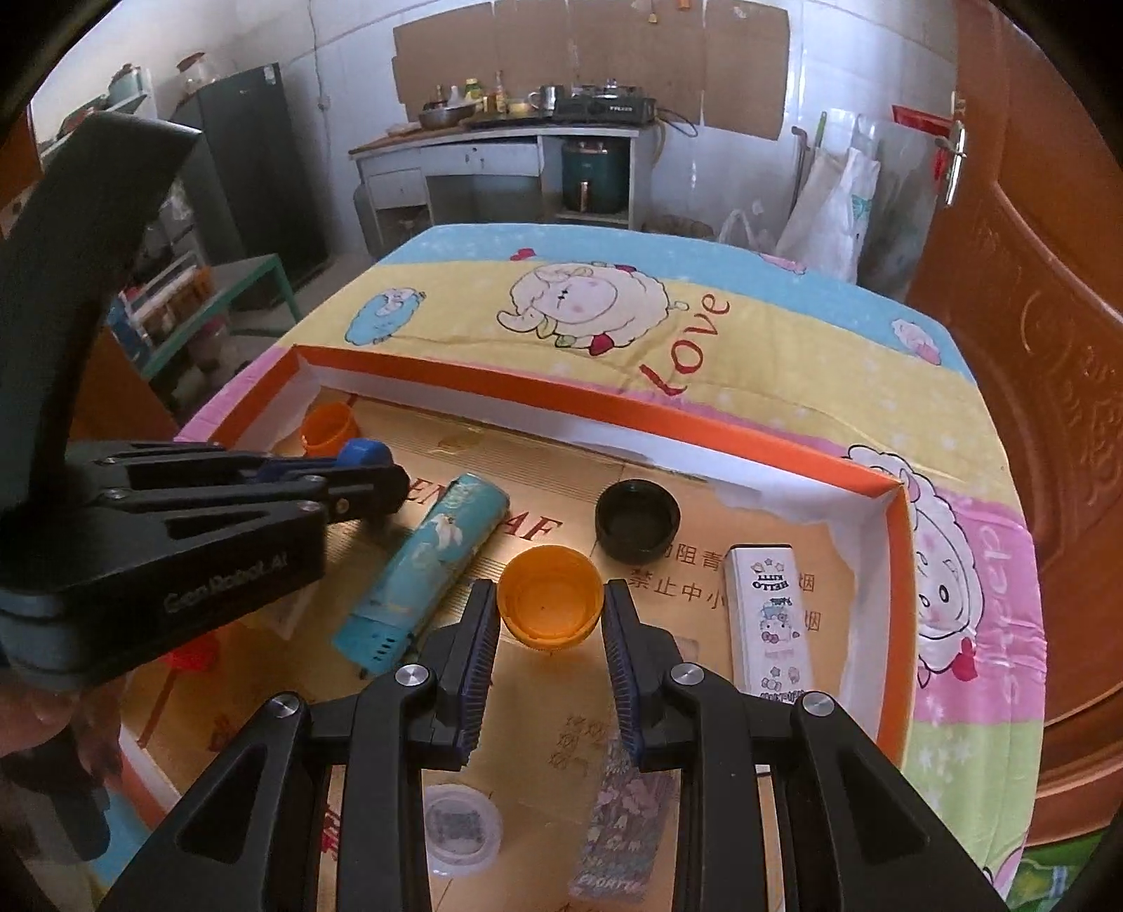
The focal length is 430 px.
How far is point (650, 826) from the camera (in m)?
0.082
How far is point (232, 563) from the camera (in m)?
0.067
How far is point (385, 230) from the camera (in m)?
1.673
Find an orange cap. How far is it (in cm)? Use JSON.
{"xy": [549, 593], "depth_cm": 12.2}
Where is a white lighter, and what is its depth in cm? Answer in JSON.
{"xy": [769, 621], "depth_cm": 12.0}
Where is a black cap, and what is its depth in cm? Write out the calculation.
Position in the image: (637, 518)
Opposite edges: (637, 478), (637, 565)
Apparent span = 565 - 478 = 87 px
Physical span ≈ 3.2 cm
Depth = focal length · physical span / apparent span = 430 · 3.2 / 87 = 15.8 cm
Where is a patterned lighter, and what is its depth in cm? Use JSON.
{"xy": [622, 828], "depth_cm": 8.2}
